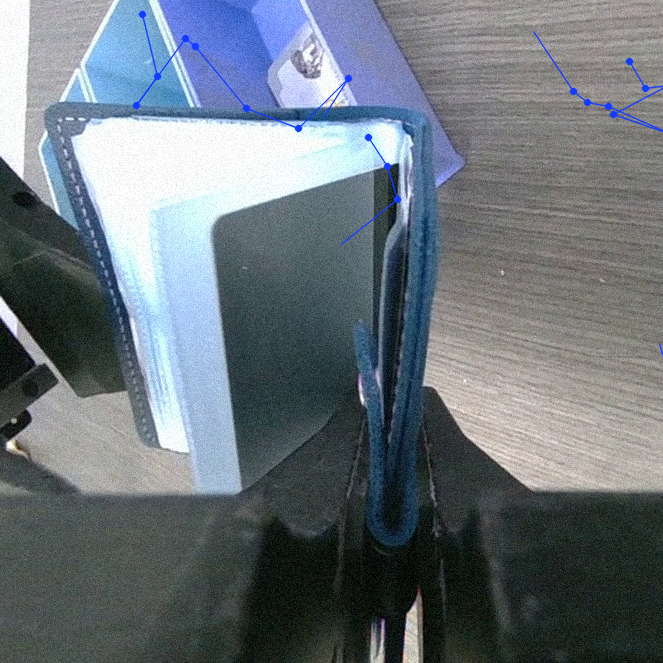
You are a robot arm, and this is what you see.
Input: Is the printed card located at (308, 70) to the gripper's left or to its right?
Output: Left
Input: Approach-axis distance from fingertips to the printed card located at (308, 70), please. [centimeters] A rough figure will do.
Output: 21 cm
